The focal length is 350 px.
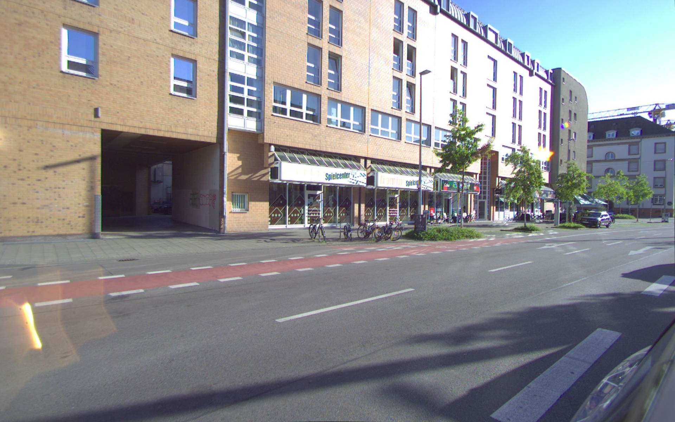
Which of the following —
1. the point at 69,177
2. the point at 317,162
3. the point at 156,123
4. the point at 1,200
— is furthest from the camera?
the point at 317,162

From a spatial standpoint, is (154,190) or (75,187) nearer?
(75,187)

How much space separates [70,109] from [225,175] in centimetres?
650

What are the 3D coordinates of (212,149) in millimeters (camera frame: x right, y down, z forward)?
(-6248, -2856, 18132)

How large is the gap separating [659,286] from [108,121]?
17903 millimetres

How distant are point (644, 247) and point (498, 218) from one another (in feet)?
79.7

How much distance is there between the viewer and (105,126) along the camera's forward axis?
14164mm

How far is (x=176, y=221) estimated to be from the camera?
21.4 meters

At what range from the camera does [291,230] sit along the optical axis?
64.1ft

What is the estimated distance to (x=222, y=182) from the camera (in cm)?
1736

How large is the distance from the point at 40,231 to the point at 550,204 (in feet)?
177

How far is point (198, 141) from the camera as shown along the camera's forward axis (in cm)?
1769

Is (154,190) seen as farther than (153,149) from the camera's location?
Yes

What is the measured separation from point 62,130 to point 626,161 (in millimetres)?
88497

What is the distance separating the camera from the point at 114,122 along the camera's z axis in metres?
14.4

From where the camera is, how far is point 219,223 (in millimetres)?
17413

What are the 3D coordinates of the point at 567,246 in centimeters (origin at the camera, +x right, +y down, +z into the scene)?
(990, 160, 1470)

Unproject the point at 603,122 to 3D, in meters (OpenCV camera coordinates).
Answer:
(57.87, -17.31, 74.77)

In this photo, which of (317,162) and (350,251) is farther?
(317,162)

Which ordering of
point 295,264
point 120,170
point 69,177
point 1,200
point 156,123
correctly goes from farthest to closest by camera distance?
1. point 120,170
2. point 156,123
3. point 69,177
4. point 1,200
5. point 295,264

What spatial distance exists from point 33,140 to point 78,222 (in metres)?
3.22

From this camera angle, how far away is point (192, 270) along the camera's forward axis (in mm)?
8547

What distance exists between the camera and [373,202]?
25752mm
